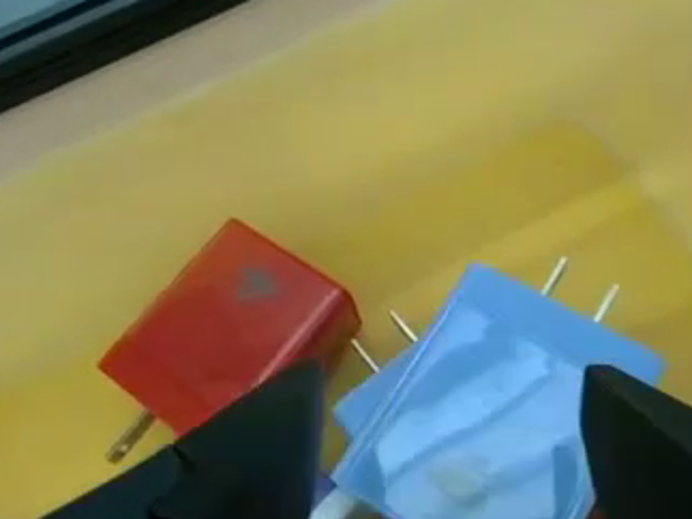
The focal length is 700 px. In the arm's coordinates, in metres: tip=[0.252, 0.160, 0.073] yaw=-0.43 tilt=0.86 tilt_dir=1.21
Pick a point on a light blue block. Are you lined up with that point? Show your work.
Light blue block: pixel (470, 423)
Spot straight below the gripper: (450, 441)
Gap right in the picture: about 0.004 m
Gap up in the picture: about 0.003 m
Picture right, in the arm's axes = (cos(yaw), sin(yaw)) = (cos(-0.43), sin(-0.43)) = (0.909, -0.417)
Picture up, in the arm's axes = (-sin(yaw), cos(yaw)) = (0.417, 0.909)
Move = gap right * picture right + gap up * picture up = 0.004 * (0.909, -0.417) + 0.003 * (0.417, 0.909) = (0.005, 0.001) m
Goal = tip + move = (0.252, 0.160) + (0.005, 0.001) = (0.257, 0.161) m
Length of the move = sqrt(0.005^2 + 0.001^2) = 0.005 m
Lined up (within 0.02 m)? 0.005 < 0.02, so yes
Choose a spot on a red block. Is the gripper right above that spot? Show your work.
Red block: pixel (230, 324)
Spot straight below the gripper: (450, 441)
Gap right in the picture: about -0.056 m
Gap up in the picture: about 0.039 m
Picture right, in the arm's axes = (cos(yaw), sin(yaw)) = (cos(-0.43), sin(-0.43)) = (0.909, -0.417)
Picture up, in the arm's axes = (-sin(yaw), cos(yaw)) = (0.417, 0.909)
Move = gap right * picture right + gap up * picture up = -0.056 * (0.909, -0.417) + 0.039 * (0.417, 0.909) = (-0.035, 0.059) m
Goal = tip + move = (0.252, 0.160) + (-0.035, 0.059) = (0.217, 0.219) m
Length of the move = sqrt((-0.035)^2 + 0.059^2) = 0.069 m
Lined up (within 0.02 m)? 0.069 >= 0.02, so no
